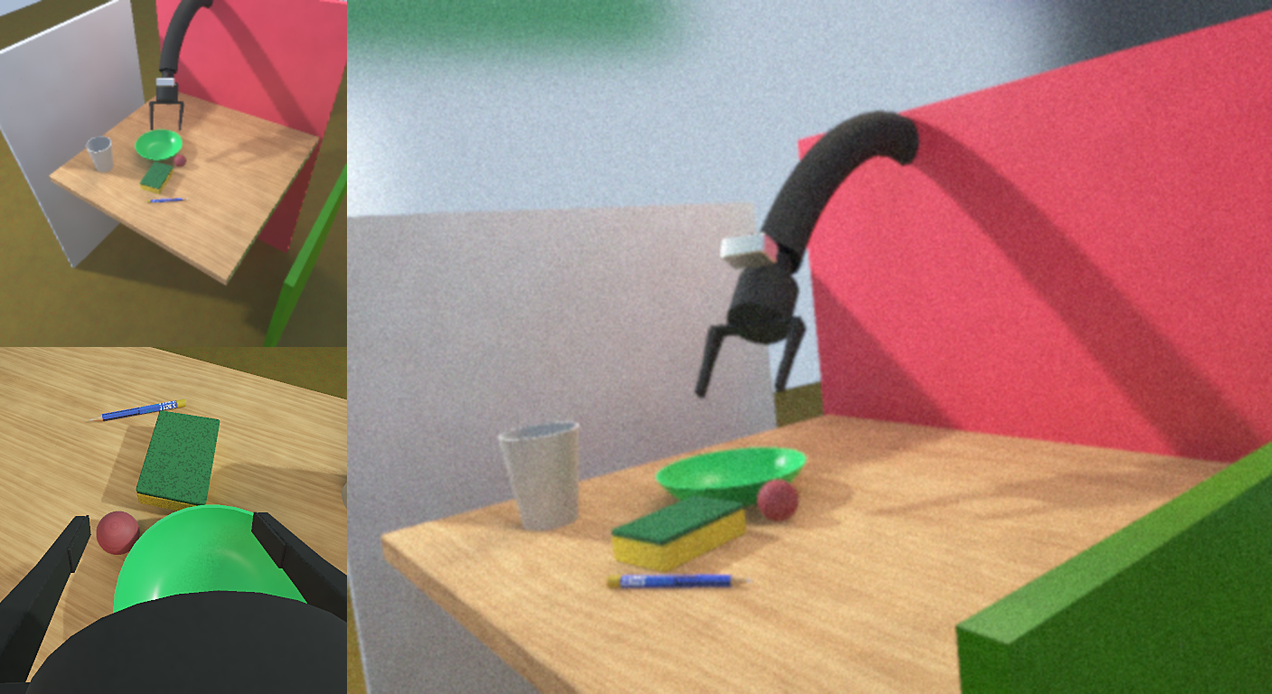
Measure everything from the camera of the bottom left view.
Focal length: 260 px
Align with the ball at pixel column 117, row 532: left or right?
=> left
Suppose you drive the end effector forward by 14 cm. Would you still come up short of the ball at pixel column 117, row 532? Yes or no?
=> no
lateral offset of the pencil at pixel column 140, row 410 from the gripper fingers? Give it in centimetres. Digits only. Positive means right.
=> -2.5
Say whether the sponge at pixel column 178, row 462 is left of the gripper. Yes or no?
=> no
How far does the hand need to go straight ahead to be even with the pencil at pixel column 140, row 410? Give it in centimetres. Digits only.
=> 22.9
